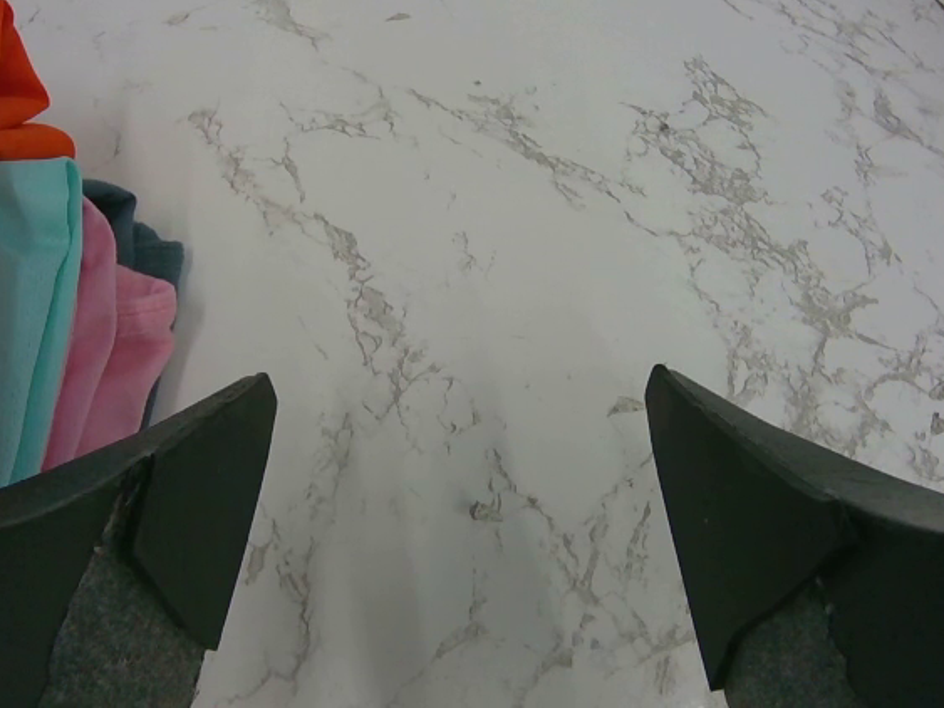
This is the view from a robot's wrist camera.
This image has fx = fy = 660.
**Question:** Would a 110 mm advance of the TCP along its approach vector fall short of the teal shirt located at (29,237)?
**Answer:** no

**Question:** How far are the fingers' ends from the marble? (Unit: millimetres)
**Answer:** 160

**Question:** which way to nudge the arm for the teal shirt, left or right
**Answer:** left

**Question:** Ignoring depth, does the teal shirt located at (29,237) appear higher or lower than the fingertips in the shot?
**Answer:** higher

